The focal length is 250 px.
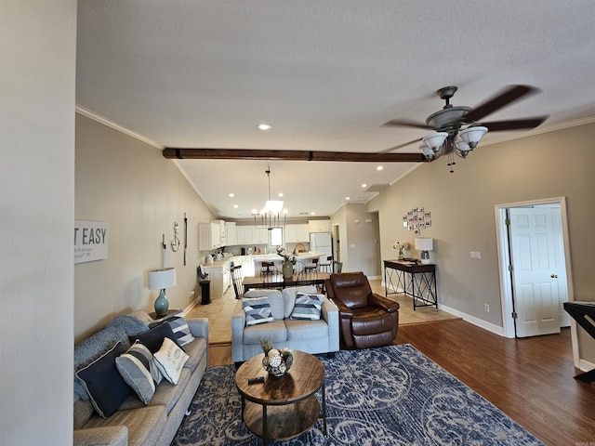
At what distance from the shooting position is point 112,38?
5.36 ft

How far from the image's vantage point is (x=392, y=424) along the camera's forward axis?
7.02ft

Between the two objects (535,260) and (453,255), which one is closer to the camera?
(535,260)

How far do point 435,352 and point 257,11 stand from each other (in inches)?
160

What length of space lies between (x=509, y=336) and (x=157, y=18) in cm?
545

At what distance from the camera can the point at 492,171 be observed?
3934 mm

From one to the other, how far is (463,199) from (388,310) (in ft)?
8.22

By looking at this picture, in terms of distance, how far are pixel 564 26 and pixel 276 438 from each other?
11.3 feet

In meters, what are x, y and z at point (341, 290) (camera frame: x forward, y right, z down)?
(4.13, 0.72, 1.10)

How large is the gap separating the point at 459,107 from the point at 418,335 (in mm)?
3292

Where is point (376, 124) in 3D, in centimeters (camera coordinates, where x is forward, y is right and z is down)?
(320, 99, -124)

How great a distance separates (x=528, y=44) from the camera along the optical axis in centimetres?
176

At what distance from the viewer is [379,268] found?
8.61 meters

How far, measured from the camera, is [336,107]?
2682 millimetres

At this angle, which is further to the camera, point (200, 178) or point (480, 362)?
point (200, 178)

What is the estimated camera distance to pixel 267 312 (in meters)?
3.41

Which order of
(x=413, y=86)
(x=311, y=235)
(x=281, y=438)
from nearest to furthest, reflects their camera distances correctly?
(x=281, y=438) < (x=413, y=86) < (x=311, y=235)

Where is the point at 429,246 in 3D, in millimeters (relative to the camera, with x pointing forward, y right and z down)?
(5219, 2715, 489)

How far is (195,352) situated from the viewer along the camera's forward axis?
8.54 feet

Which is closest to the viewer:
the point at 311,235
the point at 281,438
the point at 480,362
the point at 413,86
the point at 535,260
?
the point at 281,438

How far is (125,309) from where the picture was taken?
10.4ft

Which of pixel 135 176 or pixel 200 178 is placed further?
pixel 200 178

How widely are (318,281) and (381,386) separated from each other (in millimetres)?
2164
